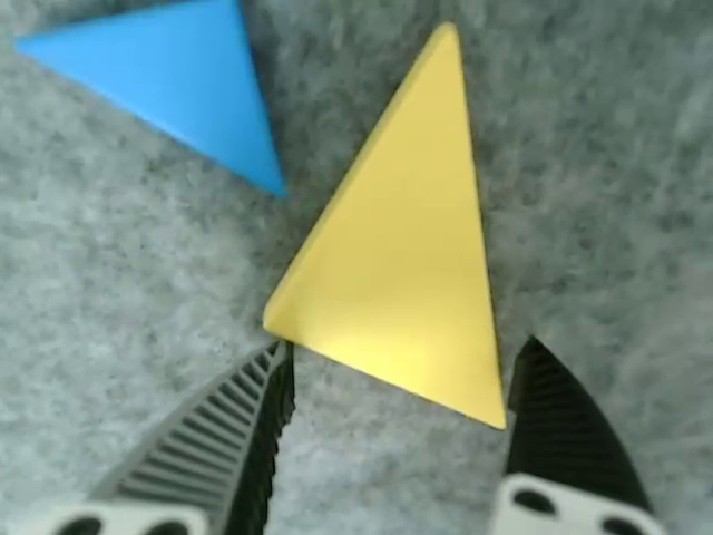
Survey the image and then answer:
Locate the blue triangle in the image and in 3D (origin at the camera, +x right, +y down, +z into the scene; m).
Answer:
[179,84], at (-0.029, -0.031, 0.085)

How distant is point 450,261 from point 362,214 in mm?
22

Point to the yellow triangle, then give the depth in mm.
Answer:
(402,255), 108 mm

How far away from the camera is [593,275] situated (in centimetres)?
11.5

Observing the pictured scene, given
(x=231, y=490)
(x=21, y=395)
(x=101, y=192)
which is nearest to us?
(x=231, y=490)

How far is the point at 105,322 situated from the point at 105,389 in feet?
0.07

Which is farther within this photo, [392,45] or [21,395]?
[21,395]

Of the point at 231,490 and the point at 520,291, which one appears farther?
the point at 520,291

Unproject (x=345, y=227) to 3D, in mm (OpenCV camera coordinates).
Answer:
(-1, -9, 104)

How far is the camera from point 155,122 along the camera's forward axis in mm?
88

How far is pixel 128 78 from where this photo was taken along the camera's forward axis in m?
0.08

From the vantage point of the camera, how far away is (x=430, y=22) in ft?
0.28

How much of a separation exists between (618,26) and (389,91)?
0.04 m

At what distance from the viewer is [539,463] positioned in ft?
0.27

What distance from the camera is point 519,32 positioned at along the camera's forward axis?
0.09 meters

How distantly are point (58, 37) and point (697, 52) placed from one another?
0.11 metres

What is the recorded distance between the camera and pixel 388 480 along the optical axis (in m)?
0.15

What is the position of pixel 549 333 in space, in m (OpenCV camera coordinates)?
(0.048, 0.016, 0.123)

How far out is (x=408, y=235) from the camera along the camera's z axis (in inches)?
4.15
